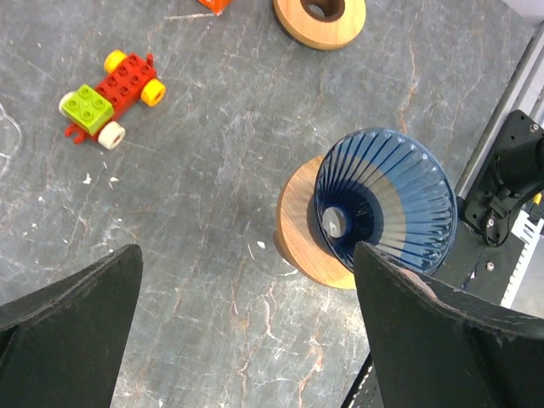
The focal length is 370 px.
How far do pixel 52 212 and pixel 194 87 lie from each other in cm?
20.0

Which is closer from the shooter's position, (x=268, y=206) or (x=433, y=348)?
(x=433, y=348)

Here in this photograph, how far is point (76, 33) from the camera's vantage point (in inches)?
15.11

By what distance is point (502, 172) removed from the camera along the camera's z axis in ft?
1.602

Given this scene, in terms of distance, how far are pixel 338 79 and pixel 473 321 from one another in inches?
17.27

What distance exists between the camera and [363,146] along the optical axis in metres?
0.237

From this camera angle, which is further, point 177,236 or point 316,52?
point 316,52

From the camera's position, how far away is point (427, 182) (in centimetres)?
24.4

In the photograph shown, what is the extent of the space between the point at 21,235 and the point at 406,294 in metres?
0.356

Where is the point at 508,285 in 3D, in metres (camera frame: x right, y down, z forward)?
(0.298, 0.103, 0.479)

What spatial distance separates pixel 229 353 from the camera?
1.199 feet

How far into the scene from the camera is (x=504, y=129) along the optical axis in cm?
52.6

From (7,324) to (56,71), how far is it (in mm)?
383

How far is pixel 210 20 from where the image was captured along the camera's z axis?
1.427 ft

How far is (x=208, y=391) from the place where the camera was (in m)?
0.352

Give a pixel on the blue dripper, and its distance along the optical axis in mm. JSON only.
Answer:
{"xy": [385, 200], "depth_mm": 272}

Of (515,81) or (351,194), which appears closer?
(351,194)

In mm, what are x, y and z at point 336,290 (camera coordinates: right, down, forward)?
(70, 96, 412)
